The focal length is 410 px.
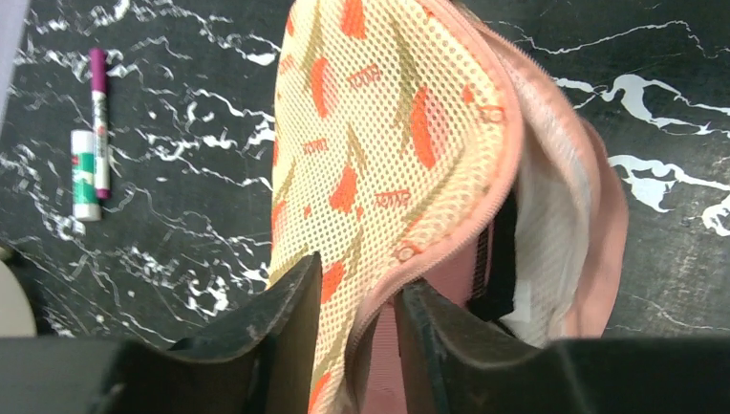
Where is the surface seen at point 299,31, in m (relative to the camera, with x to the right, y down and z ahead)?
(-0.029, -0.079, 0.186)

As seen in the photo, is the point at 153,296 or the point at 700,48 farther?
the point at 153,296

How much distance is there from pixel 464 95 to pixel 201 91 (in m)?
0.265

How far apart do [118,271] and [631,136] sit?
39.2cm

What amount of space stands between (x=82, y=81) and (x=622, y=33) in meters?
0.455

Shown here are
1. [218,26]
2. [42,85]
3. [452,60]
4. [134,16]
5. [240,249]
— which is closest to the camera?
[452,60]

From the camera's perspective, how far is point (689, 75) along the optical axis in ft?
0.635

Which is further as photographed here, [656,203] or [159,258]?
[159,258]

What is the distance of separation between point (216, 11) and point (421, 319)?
1.068 ft

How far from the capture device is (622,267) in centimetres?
19.9

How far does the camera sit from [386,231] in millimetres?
151

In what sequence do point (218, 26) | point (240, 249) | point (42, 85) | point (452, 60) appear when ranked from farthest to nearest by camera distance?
1. point (42, 85)
2. point (218, 26)
3. point (240, 249)
4. point (452, 60)

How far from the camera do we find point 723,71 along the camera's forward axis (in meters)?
0.188

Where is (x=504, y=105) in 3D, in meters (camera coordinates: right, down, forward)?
(0.042, -0.030, 0.125)

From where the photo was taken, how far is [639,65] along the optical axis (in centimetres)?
20.3

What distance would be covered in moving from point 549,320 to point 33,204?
0.498m

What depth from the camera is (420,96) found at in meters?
0.143

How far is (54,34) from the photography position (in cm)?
43.4

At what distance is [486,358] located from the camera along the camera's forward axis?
70mm

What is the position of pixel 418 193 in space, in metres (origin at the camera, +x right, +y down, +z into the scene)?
(0.019, -0.005, 0.144)

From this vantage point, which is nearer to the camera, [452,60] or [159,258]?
[452,60]

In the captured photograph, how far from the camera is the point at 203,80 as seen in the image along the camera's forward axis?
33.1cm

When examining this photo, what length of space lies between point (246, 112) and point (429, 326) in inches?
10.21
